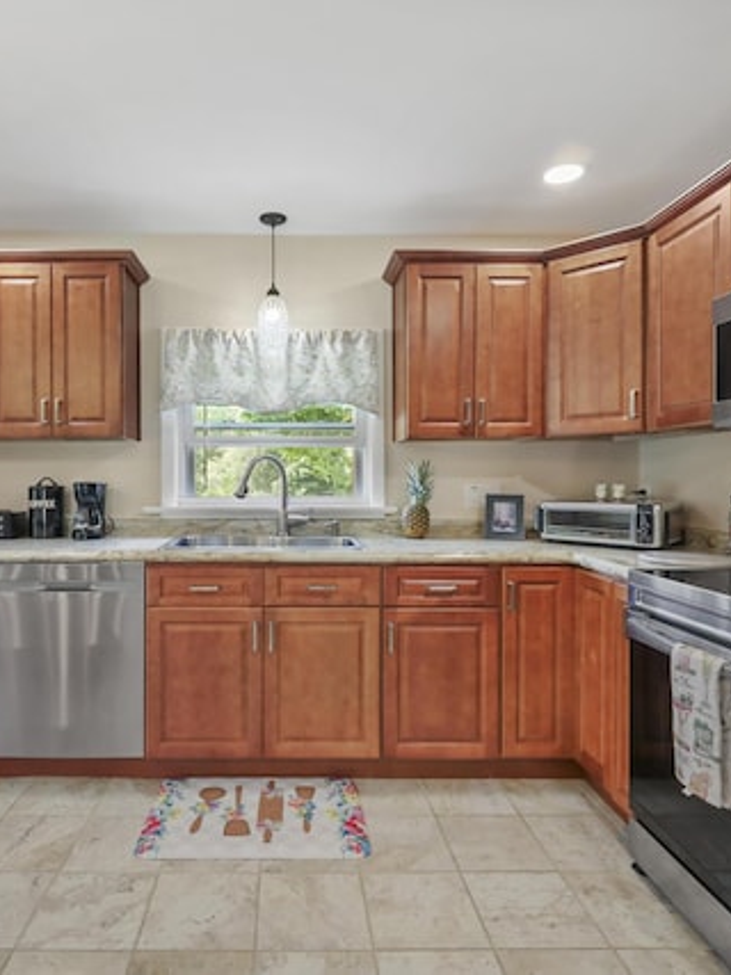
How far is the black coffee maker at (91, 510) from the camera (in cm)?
309.2
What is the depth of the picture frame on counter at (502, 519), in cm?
311.3
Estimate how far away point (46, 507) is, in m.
3.098
